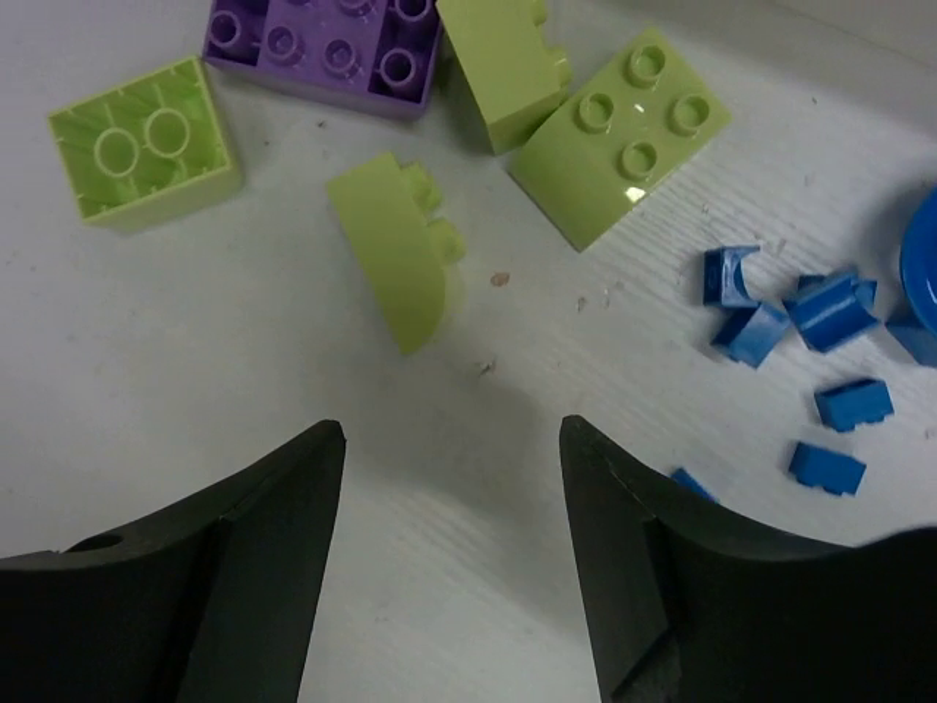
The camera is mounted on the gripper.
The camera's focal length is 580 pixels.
If the hollow lime-green brick @ <144, 147> slid into the lime-green sloped brick @ <407, 252>, which way would the lime-green sloped brick @ <407, 252> get knocked from the camera's view, right or left?
Right.
Looking from the camera, on which side of the hollow lime-green brick @ <144, 147> would you fail to find the purple brick @ <356, 54>, left or right?
Left.
Leave the leftmost of the two items and take the other. Which one gets taken, the purple brick @ <356, 54> or the lime brick @ <519, 79>?
The lime brick.
